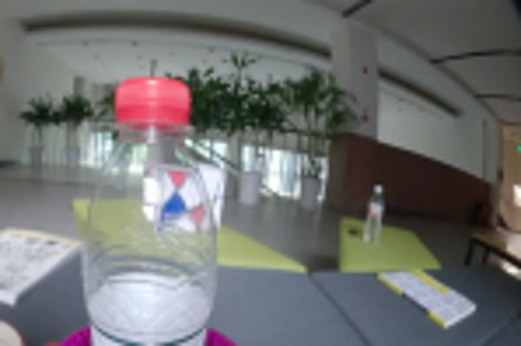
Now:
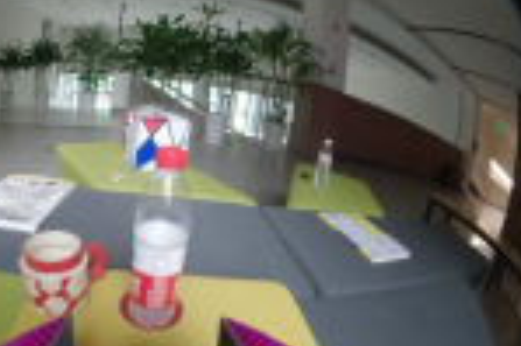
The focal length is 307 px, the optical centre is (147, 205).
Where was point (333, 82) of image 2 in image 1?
[367, 129]
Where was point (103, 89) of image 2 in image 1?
[136, 149]
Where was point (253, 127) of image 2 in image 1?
[288, 185]
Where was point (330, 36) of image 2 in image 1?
[360, 81]
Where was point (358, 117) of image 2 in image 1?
[392, 165]
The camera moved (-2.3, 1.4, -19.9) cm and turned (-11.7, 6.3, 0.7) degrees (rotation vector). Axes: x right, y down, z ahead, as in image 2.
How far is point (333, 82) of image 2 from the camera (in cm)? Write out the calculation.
Match in image 1: (367, 129)
Lens distortion: too large to triangulate
Depth by eye ≈ 383.6 cm
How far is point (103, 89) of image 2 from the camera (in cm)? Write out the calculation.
Match in image 1: (136, 149)
Lens distortion: too large to triangulate
Depth by eye ≈ 598.0 cm
